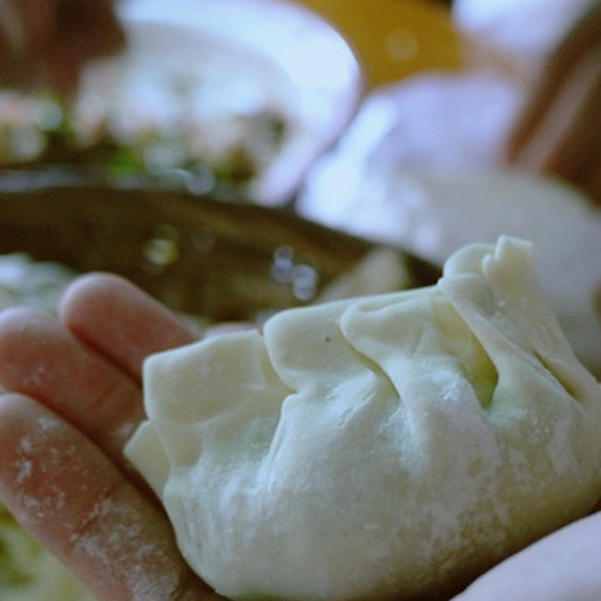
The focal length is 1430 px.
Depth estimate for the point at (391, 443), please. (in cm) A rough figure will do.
22 centimeters
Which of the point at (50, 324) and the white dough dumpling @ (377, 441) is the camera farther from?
the point at (50, 324)
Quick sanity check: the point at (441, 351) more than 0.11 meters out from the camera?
yes
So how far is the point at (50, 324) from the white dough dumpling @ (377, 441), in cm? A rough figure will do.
9 centimeters
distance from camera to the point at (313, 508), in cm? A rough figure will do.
22 centimeters
